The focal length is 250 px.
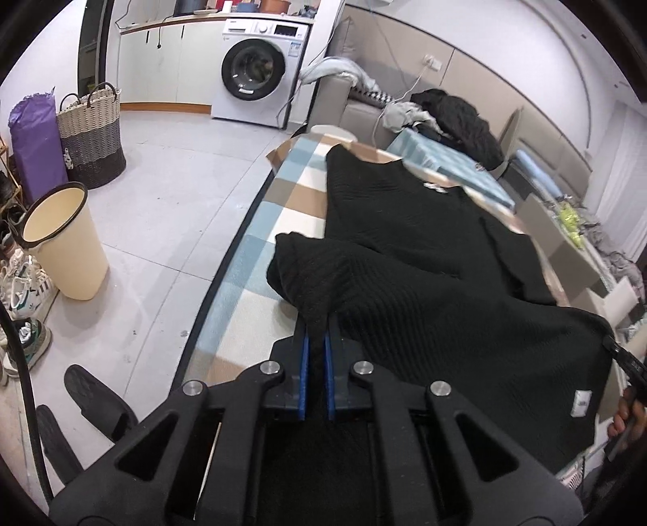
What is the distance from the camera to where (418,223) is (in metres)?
0.332

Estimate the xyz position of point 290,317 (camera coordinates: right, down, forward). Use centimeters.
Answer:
(-2.2, 5.1, 21.3)

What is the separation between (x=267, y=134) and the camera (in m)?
1.748

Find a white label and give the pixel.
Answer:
(580, 403)

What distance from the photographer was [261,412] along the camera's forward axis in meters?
0.060

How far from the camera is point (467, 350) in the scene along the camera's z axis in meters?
0.174

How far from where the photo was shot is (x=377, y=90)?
1511 millimetres

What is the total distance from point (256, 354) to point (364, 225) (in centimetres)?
19.4

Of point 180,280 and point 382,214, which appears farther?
point 180,280

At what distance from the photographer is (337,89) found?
1.357 meters

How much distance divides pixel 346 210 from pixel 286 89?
1770mm

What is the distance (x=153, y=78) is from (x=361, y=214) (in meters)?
2.647

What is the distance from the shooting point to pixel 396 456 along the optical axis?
4.2cm

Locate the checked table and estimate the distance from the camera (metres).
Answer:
(259, 231), 0.280 metres

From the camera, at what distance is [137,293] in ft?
2.223

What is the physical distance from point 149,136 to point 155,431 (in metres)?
2.076

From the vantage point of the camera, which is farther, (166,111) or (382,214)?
(166,111)

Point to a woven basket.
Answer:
(91, 136)

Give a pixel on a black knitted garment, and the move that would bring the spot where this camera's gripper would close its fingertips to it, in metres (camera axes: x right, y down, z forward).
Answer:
[425, 251], offset (0.133, -0.044, 0.153)

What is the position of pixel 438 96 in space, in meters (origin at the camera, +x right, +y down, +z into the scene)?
(0.986, -1.311, 1.523)

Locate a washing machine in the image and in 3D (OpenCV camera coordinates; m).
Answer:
[257,73], at (-0.458, -1.441, 1.514)

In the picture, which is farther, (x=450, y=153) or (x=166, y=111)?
(x=166, y=111)

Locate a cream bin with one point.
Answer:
(61, 243)
